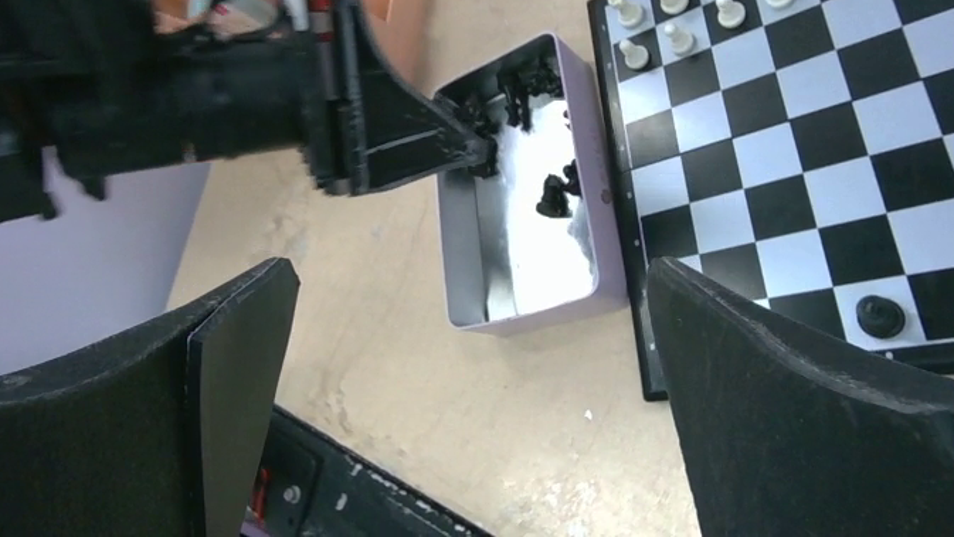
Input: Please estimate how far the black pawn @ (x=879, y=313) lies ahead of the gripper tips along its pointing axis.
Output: Around 6.0 cm.
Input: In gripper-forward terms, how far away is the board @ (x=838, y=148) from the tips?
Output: Around 14.5 cm.
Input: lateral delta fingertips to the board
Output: 19.3 cm to the right.
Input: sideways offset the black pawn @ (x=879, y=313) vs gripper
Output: 19.3 cm to the right.
